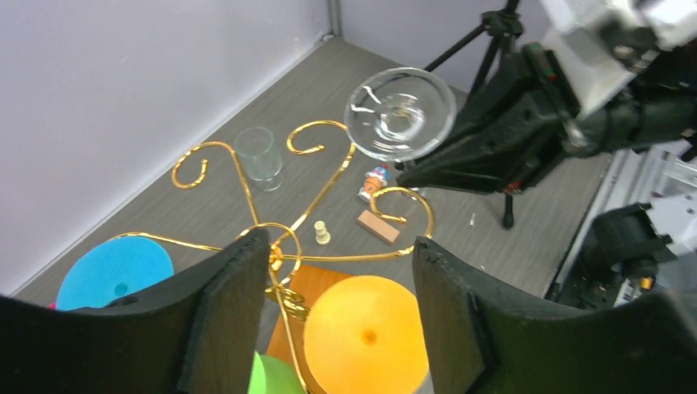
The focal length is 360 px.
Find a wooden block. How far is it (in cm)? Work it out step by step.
Pixel: (371, 222)
Endpoints: (361, 215), (395, 238)
Apparent span = sqrt((395 - 361)^2 + (238 - 215)^2) = 41 px
Physical span: about 7.3 cm
Depth = focal length * physical span / apparent span = 360 * 7.3 / 41 = 64.1 cm
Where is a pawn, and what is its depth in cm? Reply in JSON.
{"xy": [323, 235], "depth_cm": 60.9}
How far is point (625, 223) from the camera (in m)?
0.46
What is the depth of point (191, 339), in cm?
7.3
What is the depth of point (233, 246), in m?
0.12
